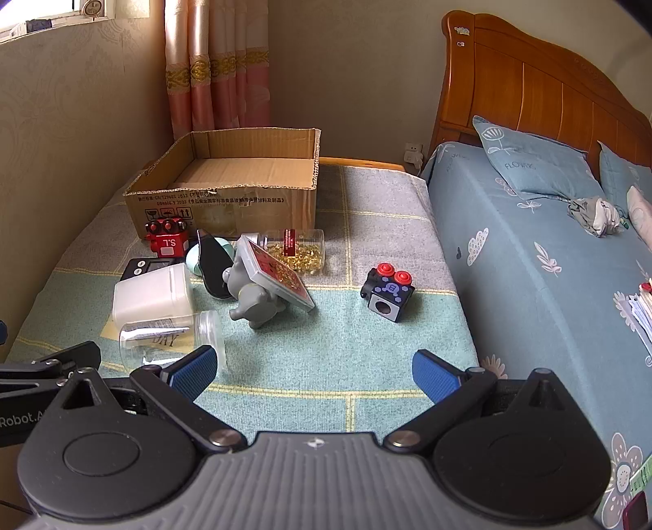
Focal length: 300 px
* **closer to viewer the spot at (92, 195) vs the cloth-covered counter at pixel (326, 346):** cloth-covered counter at pixel (326, 346)
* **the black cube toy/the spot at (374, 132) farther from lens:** spot at (374, 132)
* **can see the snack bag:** N
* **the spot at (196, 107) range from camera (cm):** 60.7
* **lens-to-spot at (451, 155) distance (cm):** 99.0
